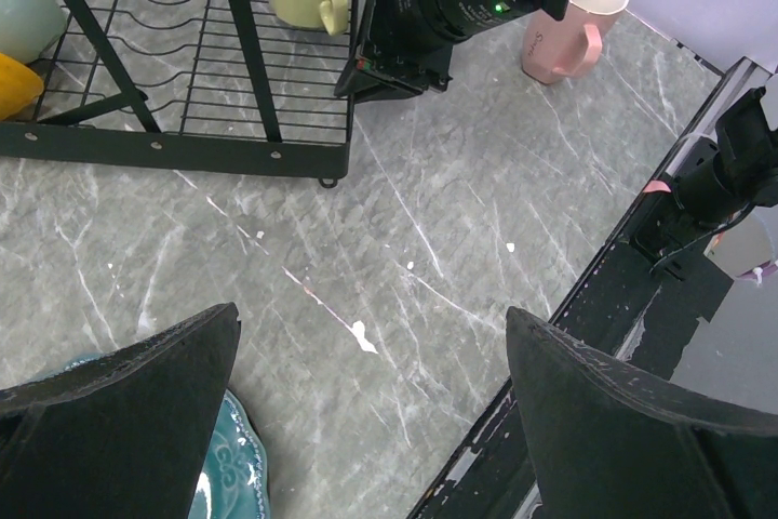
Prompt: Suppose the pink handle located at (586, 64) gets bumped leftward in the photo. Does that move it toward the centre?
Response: Yes

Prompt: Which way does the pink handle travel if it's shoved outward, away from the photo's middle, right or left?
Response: Right

